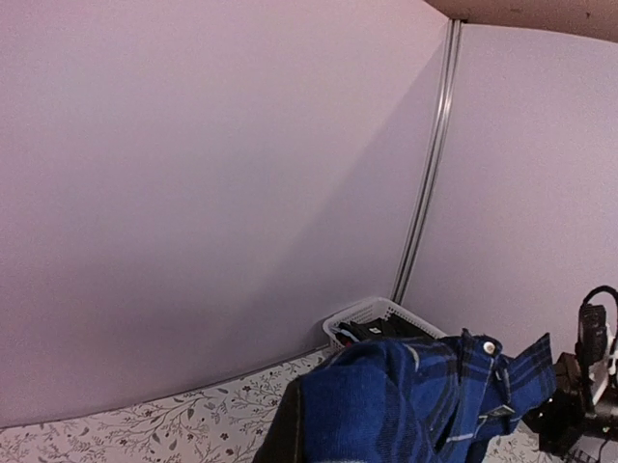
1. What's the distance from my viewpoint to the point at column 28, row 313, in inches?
Around 16.1 inches.
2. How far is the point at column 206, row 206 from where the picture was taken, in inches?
Around 21.6 inches.
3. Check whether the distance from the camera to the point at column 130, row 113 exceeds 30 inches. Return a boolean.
False
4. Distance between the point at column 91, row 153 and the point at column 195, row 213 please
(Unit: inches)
Around 8.0 inches.
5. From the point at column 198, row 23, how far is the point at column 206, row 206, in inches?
Around 12.0 inches.
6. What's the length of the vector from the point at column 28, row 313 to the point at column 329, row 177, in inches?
Around 25.2 inches.
